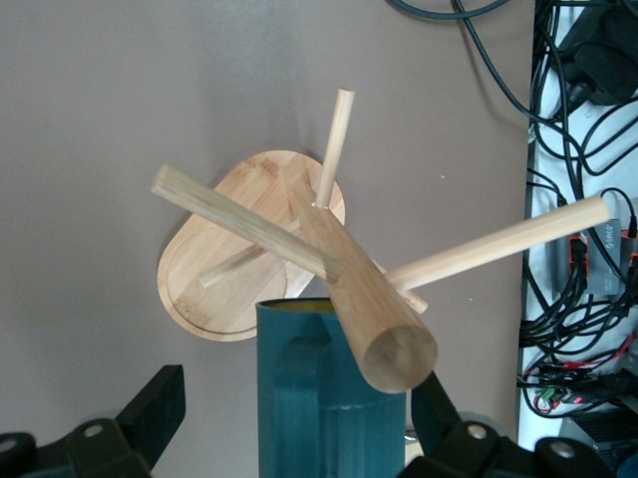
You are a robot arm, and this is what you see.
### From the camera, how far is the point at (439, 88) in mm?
382

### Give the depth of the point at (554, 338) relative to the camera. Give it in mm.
484

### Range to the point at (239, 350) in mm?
433

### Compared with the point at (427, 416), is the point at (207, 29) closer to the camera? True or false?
false

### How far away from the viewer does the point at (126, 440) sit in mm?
101

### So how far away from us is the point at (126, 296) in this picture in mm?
393

